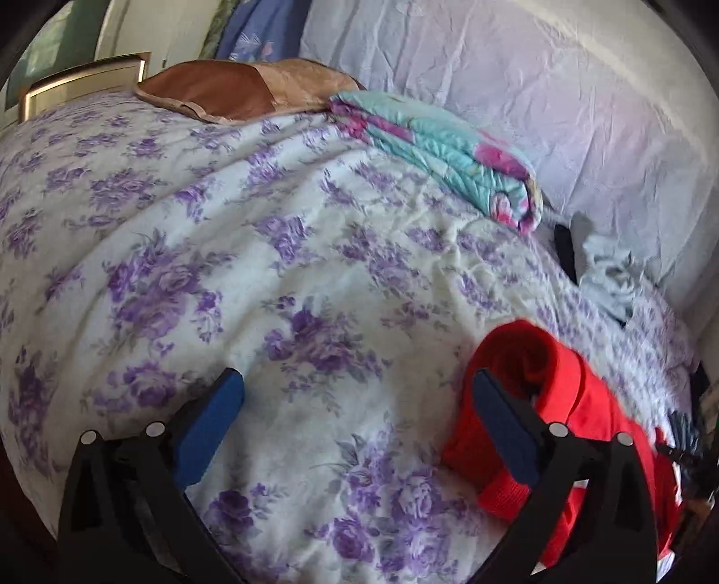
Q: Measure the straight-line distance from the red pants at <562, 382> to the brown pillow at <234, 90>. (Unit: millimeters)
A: 518 mm
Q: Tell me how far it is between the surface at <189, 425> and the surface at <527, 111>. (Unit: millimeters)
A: 919 mm
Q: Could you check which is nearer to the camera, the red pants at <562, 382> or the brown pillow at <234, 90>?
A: the red pants
